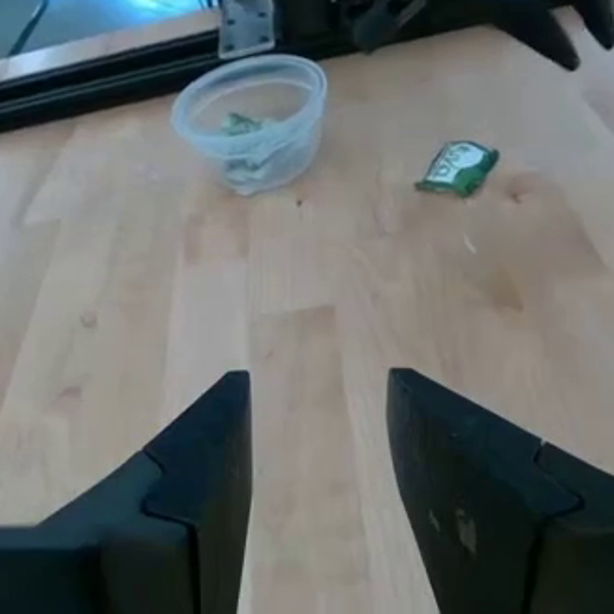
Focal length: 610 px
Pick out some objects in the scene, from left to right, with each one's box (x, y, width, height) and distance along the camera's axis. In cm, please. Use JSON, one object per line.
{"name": "clear plastic bowl", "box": [171, 54, 156, 141], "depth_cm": 44.8}
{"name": "green candy wrapper", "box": [415, 141, 84, 56], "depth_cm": 37.2}

